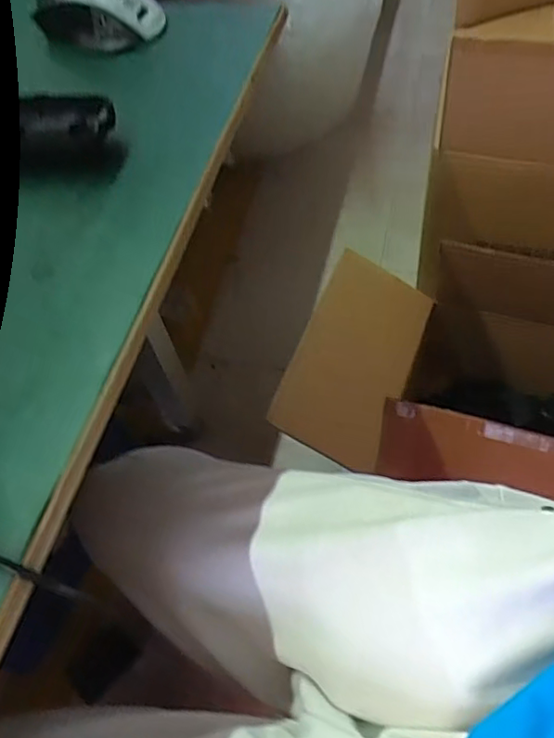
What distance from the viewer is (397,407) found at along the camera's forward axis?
2.320 ft

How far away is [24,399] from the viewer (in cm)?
31.4

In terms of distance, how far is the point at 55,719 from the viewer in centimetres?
39.4

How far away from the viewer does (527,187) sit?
0.913 m

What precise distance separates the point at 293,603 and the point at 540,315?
71.9 cm

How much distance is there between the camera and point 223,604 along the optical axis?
428mm

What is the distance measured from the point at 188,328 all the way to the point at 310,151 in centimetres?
59.9

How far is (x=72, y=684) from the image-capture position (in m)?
0.915

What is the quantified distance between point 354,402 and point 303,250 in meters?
1.007

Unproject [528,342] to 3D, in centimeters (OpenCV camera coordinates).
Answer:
(42.1, -4.5, 99.9)

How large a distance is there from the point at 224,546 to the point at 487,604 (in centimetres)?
17.5

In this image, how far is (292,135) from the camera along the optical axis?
1454 millimetres

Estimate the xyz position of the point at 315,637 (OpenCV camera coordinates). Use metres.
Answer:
(0.025, 0.173, 0.383)

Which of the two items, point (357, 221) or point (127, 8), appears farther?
point (357, 221)

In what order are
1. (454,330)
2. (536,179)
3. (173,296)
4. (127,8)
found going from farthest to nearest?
(173,296) > (454,330) > (536,179) > (127,8)

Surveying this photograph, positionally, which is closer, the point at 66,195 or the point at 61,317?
the point at 61,317

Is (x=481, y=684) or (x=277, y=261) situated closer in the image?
(x=481, y=684)

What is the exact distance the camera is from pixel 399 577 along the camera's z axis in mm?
355

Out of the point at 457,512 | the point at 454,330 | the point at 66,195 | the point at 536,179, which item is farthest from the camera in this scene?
the point at 454,330

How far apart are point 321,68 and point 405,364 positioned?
0.762 metres

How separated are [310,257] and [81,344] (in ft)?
4.852

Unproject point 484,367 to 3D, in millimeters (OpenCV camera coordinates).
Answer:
(370, -3, 1063)

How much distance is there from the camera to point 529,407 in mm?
1002
